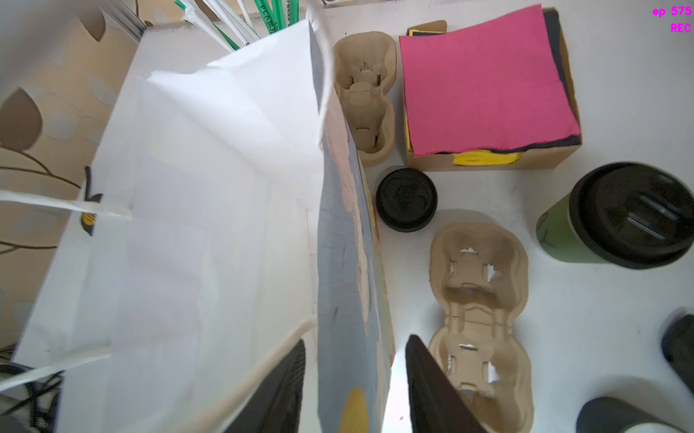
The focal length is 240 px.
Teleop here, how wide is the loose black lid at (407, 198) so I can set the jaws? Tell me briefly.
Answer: About 3.5 inches.
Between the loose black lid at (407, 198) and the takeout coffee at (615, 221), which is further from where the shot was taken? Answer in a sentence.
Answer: It's the loose black lid.
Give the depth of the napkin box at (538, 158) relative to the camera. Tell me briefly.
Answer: Depth: 12.5 inches.
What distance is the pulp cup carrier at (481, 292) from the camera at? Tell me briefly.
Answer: 12.3 inches, roughly.
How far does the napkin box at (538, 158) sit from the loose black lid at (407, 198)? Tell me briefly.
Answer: Straight line: 6.9 inches.
